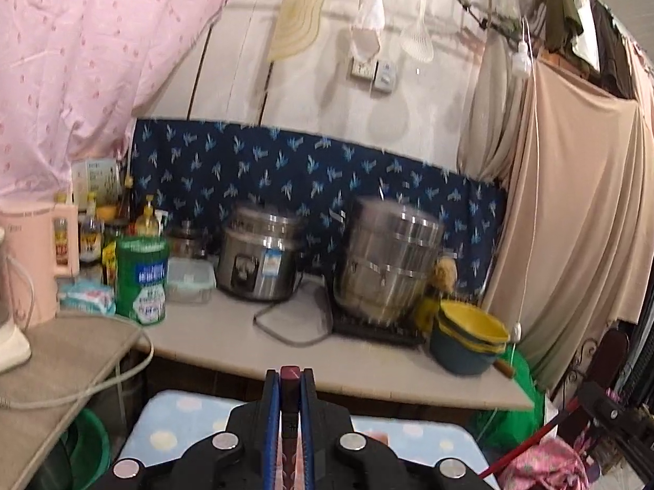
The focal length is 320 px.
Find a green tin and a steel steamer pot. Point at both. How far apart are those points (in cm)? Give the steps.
Green tin: at (141, 258), depth ~ 62.4 cm
Steel steamer pot: at (392, 246), depth ~ 77.0 cm
Gap across the image ~ 56.8 cm
Depth gap = 77.0 - 62.4 = 14.6 cm
Distance = sqrt(gap across the image**2 + depth gap**2) = sqrt(56.8**2 + 14.6**2) = 58.6 cm
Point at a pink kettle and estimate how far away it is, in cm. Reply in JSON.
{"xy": [27, 222], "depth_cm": 45.2}
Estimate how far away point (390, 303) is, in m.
0.83
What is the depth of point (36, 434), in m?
0.32
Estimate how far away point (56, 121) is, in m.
0.60
